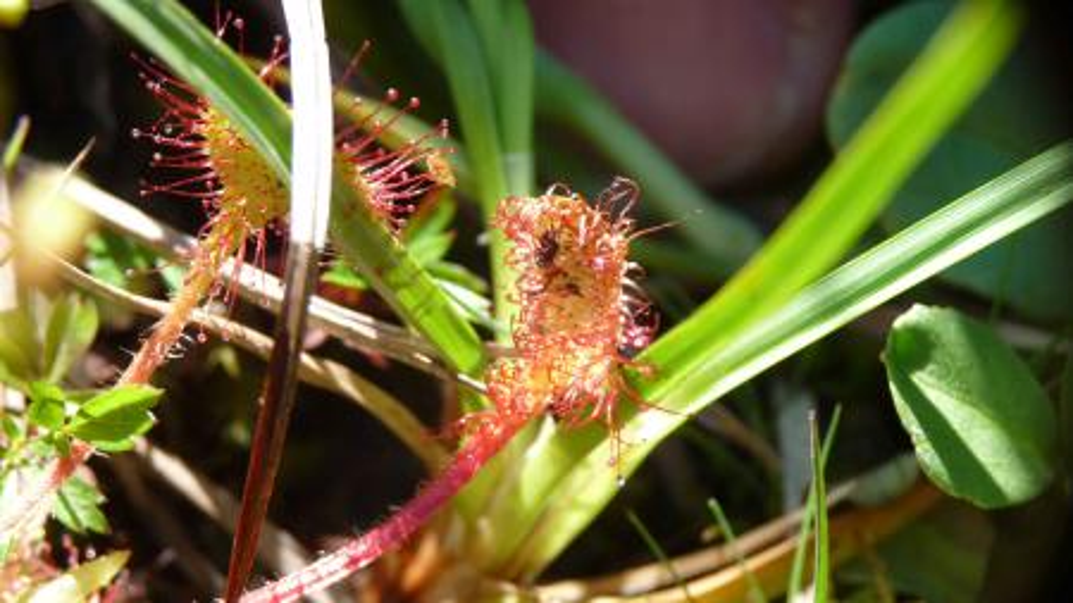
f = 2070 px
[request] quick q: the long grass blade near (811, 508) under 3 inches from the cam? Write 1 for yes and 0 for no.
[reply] 0
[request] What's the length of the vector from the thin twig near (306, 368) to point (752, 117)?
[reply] ~4.0 centimeters.
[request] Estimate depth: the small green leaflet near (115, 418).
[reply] ~9.7 centimeters.
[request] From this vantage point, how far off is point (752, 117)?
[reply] ~13.5 centimeters.
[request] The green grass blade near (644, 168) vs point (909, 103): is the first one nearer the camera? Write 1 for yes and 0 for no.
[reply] 0
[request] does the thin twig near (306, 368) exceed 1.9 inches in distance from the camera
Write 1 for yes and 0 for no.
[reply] 1
